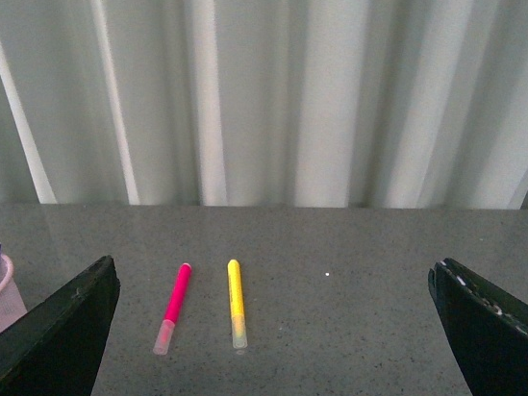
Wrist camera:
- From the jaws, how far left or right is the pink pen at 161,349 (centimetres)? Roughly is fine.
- 9 cm left
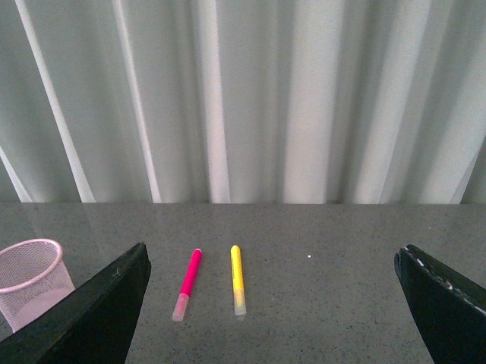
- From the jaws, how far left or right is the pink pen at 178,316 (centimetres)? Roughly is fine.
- 10 cm left
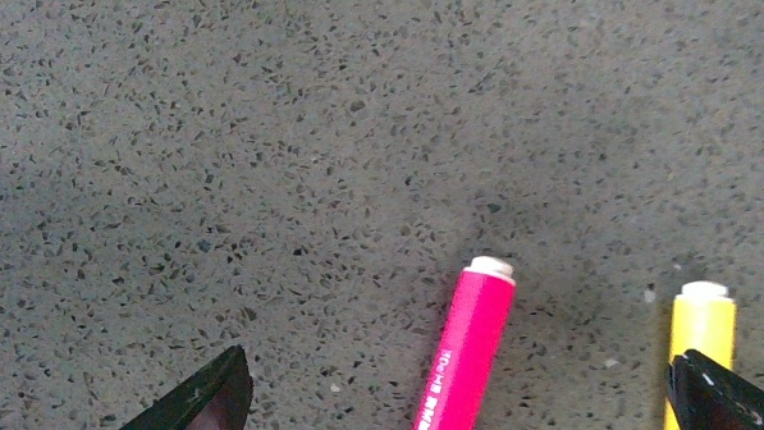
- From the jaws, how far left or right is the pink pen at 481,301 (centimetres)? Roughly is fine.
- 1 cm right
